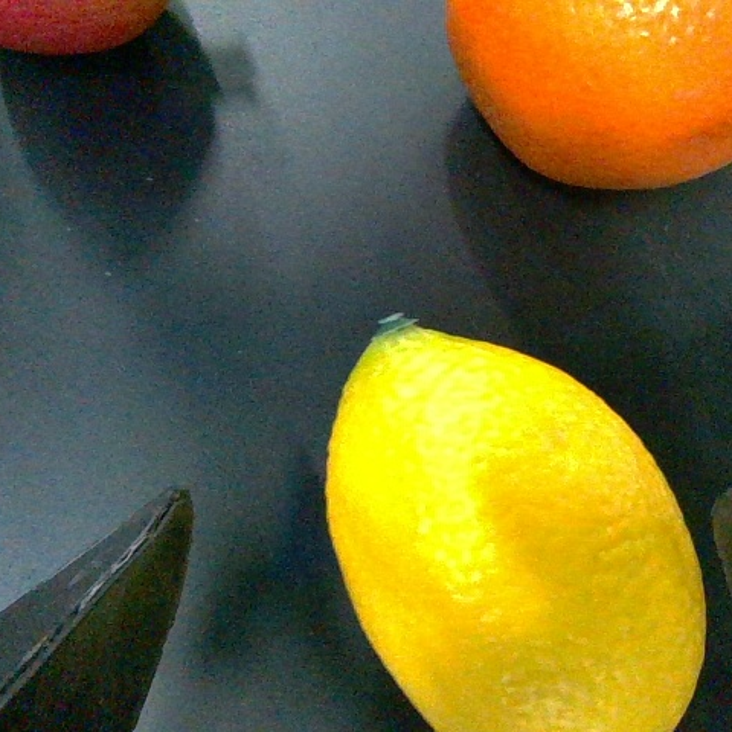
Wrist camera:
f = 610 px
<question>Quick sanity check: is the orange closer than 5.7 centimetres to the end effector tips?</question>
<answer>Nope</answer>
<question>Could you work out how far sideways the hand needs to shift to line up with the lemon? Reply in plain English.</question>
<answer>From here, 0.9 centimetres to the right.</answer>
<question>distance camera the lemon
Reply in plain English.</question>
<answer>I'd estimate 8.8 centimetres.</answer>
